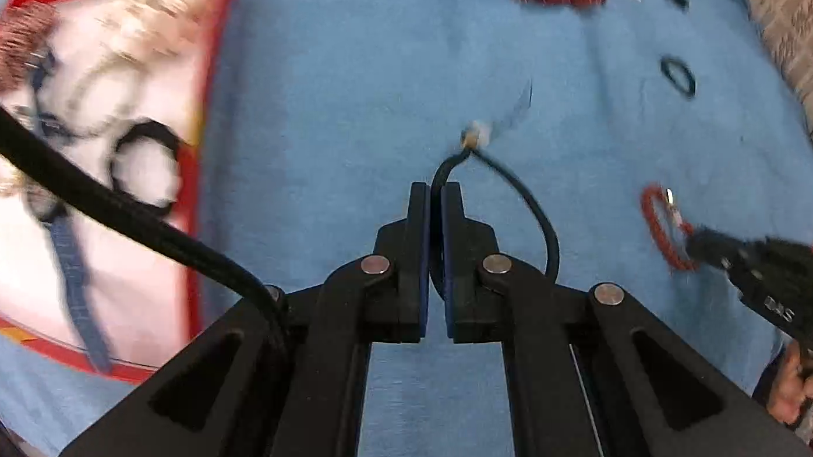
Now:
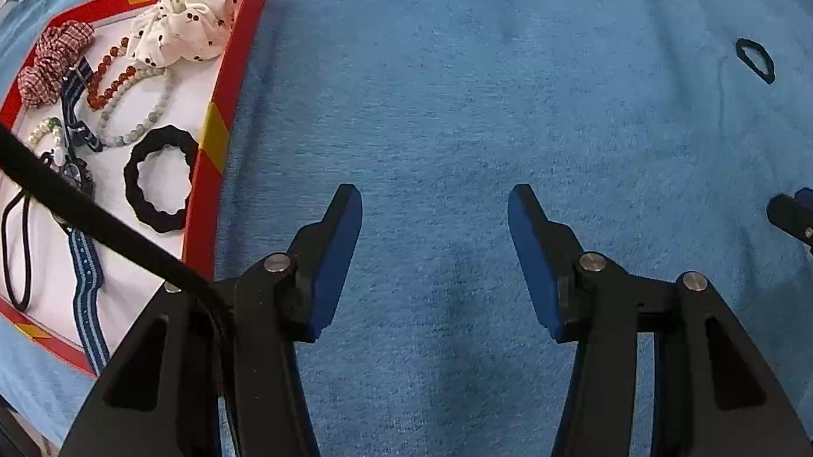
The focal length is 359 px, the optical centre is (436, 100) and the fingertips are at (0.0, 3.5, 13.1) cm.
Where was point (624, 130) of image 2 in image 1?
[551, 137]
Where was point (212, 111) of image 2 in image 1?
[191, 106]
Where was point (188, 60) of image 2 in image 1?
[161, 54]
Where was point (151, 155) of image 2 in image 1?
[125, 146]
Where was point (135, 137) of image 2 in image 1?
[103, 128]
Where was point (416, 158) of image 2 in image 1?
[371, 154]
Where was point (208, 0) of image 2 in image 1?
out of view
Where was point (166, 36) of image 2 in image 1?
[146, 32]
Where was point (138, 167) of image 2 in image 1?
[113, 159]
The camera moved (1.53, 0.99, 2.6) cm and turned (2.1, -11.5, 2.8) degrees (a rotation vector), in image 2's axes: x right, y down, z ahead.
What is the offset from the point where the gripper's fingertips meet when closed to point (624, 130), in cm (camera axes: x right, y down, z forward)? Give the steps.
Same point in image 1: (551, 137)
Lens distortion: too large to triangulate
Estimated depth ≈ 18.9 cm
Right of the camera ≈ 11.0 cm
Down from the camera ≈ 1.7 cm
Offset = (right, down, depth) - fingertips = (11.0, 1.7, 18.9) - (0.0, 3.5, 13.1) = (11.0, -1.8, 5.8) cm
If I closed now, would that point be between the fingertips? no
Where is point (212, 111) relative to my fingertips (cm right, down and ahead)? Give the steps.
Same point in image 1: (191, 106)
Lens distortion: too large to triangulate
Estimated depth ≈ 14.3 cm
Right of the camera ≈ -10.4 cm
Down from the camera ≈ 0.5 cm
Offset = (right, down, depth) - fingertips = (-10.4, 0.5, 14.3) - (0.0, 3.5, 13.1) = (-10.4, -3.0, 1.2) cm
If I closed now, would that point be between the fingertips? no
